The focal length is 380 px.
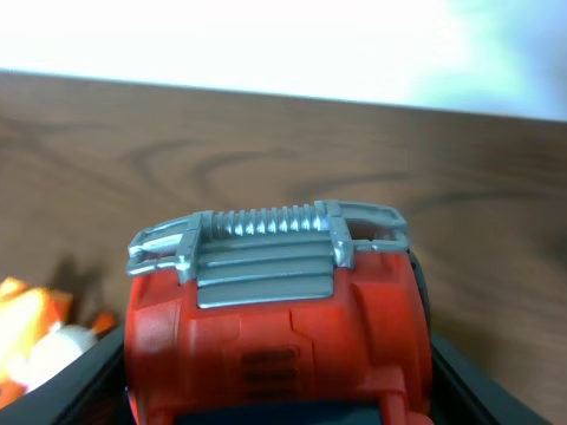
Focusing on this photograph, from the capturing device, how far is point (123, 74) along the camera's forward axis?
0.467m

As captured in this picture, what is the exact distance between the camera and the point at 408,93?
0.331 m

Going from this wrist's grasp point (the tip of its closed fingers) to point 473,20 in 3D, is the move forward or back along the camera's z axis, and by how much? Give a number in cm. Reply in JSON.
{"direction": "forward", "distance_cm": 14.8}

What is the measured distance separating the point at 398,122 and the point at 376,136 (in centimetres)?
2.3

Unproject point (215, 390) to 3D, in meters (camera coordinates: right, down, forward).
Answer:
(-0.011, 0.029, 0.061)

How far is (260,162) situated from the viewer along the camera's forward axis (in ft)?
1.220

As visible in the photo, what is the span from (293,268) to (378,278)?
0.048 feet

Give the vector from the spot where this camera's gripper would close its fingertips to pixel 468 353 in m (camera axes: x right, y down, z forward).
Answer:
(0.131, 0.064, 0.173)

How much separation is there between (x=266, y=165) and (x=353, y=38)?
5.38 inches

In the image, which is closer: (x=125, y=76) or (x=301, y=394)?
(x=301, y=394)

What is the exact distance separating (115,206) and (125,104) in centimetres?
13.4

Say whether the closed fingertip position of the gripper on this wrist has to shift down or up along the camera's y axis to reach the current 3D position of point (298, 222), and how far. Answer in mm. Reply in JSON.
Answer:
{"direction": "up", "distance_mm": 33}

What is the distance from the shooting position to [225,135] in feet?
1.300

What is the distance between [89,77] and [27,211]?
0.191 m

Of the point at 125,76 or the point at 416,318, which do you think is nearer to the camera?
the point at 416,318

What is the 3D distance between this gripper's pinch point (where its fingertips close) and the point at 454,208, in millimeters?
254

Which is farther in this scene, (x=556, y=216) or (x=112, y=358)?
(x=556, y=216)

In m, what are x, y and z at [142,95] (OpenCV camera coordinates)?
(-0.169, -0.141, 0.455)

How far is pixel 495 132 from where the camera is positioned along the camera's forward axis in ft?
1.037

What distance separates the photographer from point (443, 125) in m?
0.330

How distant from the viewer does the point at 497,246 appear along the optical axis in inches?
11.32

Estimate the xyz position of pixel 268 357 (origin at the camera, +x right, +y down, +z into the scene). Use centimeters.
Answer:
(-0.2, 2.3, 6.0)

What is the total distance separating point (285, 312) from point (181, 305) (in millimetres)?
18

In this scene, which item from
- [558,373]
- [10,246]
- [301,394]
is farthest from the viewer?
[10,246]

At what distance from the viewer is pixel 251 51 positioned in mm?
344

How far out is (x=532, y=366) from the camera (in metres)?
0.256

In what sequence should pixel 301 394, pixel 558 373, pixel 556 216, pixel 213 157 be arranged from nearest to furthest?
pixel 301 394, pixel 558 373, pixel 556 216, pixel 213 157
